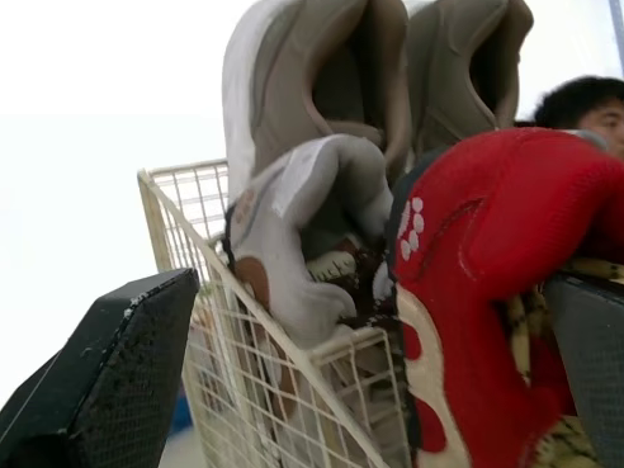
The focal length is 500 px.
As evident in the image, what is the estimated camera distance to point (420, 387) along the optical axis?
125 millimetres

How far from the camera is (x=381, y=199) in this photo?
0.19 m

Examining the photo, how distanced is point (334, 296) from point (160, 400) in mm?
95

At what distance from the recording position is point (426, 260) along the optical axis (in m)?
0.11

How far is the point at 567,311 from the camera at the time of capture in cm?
8.5

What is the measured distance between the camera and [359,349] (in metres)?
0.16

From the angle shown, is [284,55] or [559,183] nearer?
[559,183]

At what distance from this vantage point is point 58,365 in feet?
0.21

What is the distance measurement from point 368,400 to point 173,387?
0.10m

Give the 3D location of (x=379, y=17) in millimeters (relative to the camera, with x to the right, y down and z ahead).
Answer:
(33, -103, 239)

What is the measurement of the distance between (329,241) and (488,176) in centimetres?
9.5

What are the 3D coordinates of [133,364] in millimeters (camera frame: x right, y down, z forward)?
(-25, 19, 71)

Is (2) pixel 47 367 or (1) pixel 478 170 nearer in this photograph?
(2) pixel 47 367

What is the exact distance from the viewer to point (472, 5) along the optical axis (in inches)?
11.07

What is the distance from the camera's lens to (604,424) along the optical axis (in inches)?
2.97

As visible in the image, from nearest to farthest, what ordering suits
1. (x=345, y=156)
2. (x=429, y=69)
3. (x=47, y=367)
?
(x=47, y=367) → (x=345, y=156) → (x=429, y=69)

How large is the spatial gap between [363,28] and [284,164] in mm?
106

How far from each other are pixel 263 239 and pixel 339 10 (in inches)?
4.66

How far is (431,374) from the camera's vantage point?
0.12m

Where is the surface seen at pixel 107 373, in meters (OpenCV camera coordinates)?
(-0.026, 0.018, 0.064)

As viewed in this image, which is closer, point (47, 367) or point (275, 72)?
point (47, 367)

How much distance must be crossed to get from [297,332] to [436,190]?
0.239 ft

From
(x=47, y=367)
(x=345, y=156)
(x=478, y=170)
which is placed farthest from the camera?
(x=345, y=156)
